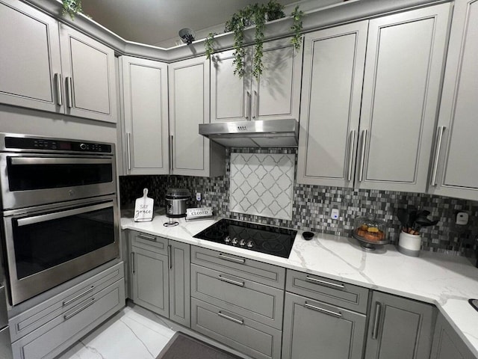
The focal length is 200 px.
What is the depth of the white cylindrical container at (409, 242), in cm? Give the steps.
Edge pixels: (409, 233), (409, 256)
Physical size ~ 15.0 cm
Size in pixels = 256 - 233 = 23 px
Depth = focal length * physical size / size in pixels = 200 * 15.0 / 23 = 130.4 cm
